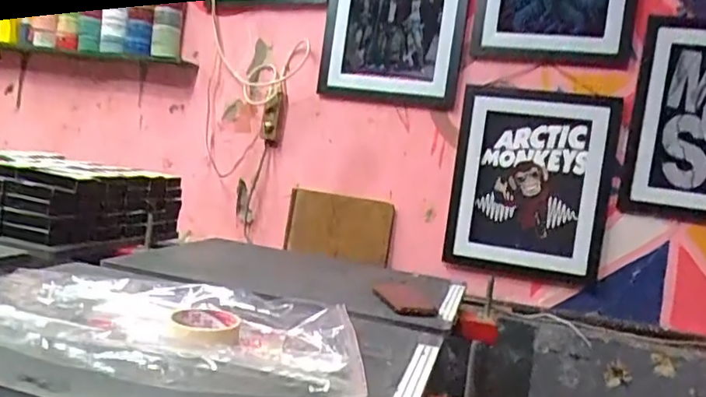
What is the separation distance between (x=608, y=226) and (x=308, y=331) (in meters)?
1.178

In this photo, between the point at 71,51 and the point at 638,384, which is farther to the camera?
the point at 71,51

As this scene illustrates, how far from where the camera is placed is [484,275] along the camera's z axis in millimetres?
1679

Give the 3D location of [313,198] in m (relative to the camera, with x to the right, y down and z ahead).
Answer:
(-0.119, 0.001, 1.774)

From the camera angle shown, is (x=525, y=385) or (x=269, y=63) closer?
(x=525, y=385)

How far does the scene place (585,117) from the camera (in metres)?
1.636

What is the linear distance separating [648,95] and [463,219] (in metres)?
0.606

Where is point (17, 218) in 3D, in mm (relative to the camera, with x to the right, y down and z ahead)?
(-685, 41, 1196)

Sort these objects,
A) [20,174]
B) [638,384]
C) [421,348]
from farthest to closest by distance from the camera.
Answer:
[638,384] > [20,174] > [421,348]

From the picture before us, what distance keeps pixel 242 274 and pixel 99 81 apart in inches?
51.13

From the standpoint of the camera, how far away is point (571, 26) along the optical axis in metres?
1.617

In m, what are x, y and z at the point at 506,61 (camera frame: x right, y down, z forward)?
(0.434, -0.388, 1.656)

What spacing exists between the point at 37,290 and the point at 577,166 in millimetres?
1389

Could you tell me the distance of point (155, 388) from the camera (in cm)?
57.0

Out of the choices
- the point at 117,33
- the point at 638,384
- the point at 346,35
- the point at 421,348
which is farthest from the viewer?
the point at 117,33

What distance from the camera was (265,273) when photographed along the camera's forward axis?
1.297 meters

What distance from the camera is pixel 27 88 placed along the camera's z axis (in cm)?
239.6

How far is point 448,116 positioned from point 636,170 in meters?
0.536

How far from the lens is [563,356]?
1601 millimetres

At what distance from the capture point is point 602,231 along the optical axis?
166.5cm

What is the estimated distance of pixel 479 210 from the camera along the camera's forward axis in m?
1.743

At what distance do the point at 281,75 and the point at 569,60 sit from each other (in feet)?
2.906

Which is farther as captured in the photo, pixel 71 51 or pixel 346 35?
pixel 71 51
